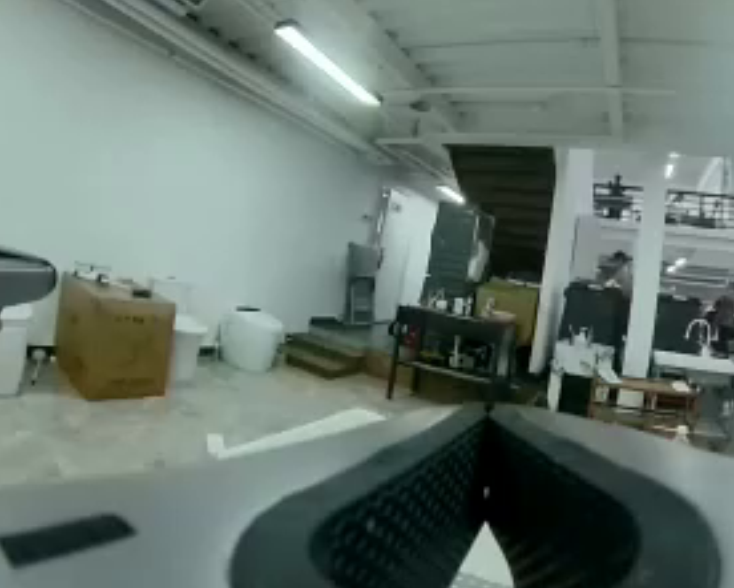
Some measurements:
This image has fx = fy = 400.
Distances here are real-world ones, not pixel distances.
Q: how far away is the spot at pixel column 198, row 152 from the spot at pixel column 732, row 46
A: The actual distance between the spot at pixel column 732, row 46 and the spot at pixel column 198, row 152 is close to 4.16 meters.
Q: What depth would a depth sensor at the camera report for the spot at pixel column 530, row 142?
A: The photo places the spot at pixel column 530, row 142 at a depth of 3.38 meters.
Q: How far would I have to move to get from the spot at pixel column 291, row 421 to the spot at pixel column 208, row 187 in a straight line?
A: The Euclidean distance from the spot at pixel column 291, row 421 to the spot at pixel column 208, row 187 measures 2.13 meters.
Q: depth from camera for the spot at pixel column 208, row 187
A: The z-distance from the camera to the spot at pixel column 208, row 187 is 3.63 meters.
